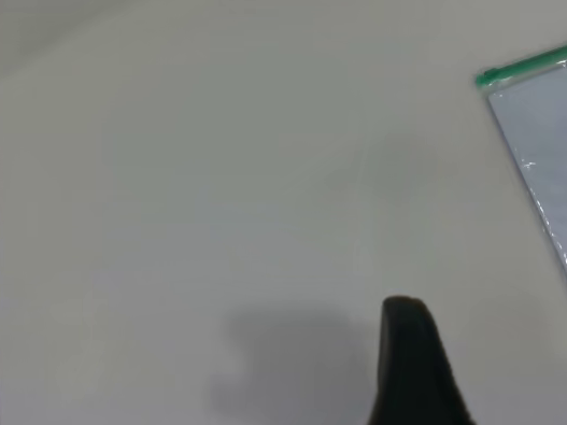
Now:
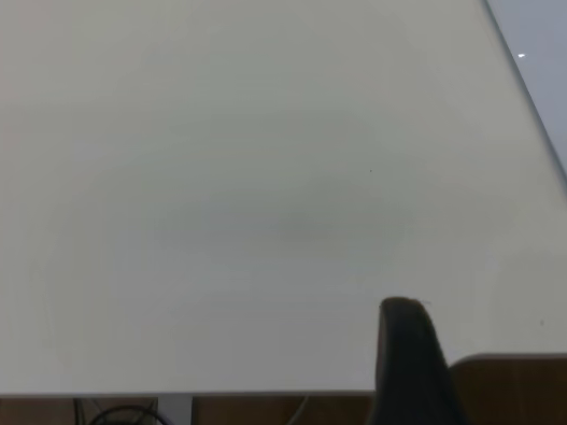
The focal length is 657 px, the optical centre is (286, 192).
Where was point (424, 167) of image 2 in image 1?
[445, 289]
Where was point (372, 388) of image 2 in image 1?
on the gripper
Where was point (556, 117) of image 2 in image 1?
[561, 225]
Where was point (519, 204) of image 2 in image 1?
[531, 316]
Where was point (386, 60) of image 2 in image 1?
[402, 182]
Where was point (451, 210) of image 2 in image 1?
[472, 328]
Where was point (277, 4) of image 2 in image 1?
[295, 134]
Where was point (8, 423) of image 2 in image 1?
hidden
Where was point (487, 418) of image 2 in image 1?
hidden
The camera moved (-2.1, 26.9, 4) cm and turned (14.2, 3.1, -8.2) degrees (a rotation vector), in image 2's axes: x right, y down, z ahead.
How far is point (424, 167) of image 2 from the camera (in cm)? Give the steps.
In image 1: (445, 289)
Lens distortion: small
Corrected for the turn = (445, 289) rotated by (-14.2, -3.1, 8.2) degrees = (390, 484)
Shift in y = 484 - 167 = 317 px
Pixels from centre = 484 - 192 = 292 px
Depth = (focal length × move down - pixels from centre × move ahead) / shift = (657 × 26.9 - 292 × 4) / 317 = (17673.3 - 1168) / 317 = 16505.3 / 317 = 52.1 cm
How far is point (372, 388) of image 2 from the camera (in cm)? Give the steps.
In image 1: it moves with the camera, so can't triangulate
Depth by eye ≈ 9.3 cm
